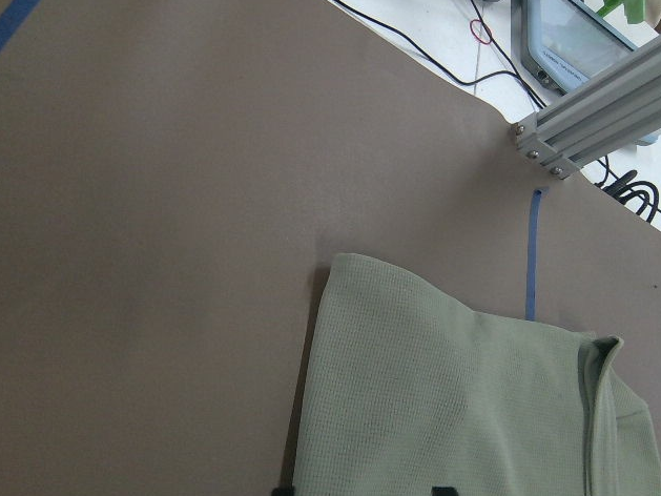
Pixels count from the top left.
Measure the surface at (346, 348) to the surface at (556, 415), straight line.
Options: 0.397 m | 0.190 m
0.190 m

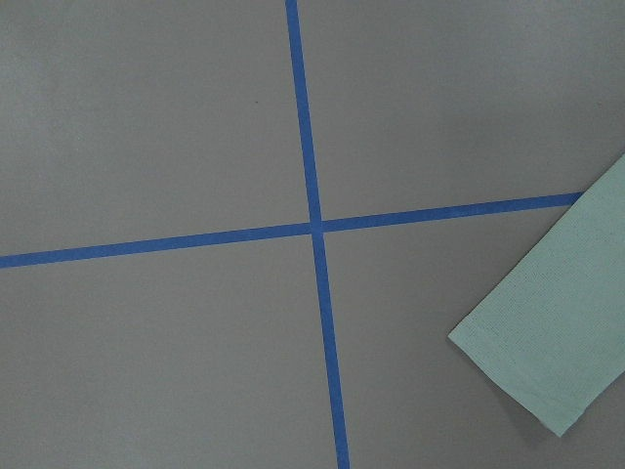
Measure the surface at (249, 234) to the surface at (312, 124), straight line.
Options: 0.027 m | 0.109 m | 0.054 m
0.109 m

